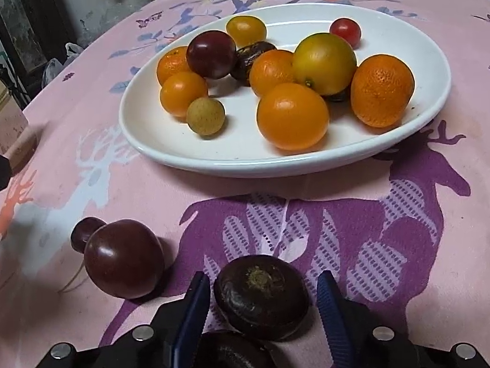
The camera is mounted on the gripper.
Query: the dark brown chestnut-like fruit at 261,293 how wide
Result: A grasp on the dark brown chestnut-like fruit at 261,293 requires a jaw opening of about 4cm.
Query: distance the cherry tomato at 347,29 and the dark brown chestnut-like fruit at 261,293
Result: The actual distance between the cherry tomato at 347,29 and the dark brown chestnut-like fruit at 261,293 is close to 23cm.
